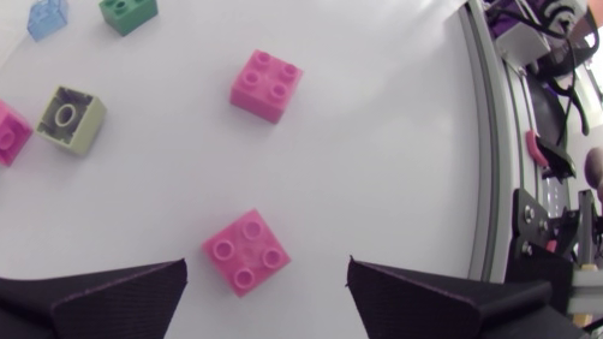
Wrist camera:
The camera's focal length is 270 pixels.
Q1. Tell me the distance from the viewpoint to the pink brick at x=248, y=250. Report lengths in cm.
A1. 12.5 cm

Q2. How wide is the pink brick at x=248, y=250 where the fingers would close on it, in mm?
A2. 31 mm

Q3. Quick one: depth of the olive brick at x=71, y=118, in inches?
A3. 4.5 in

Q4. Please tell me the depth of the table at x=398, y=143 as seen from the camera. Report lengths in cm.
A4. 17.3 cm

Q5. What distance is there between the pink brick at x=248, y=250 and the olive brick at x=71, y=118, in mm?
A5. 117 mm

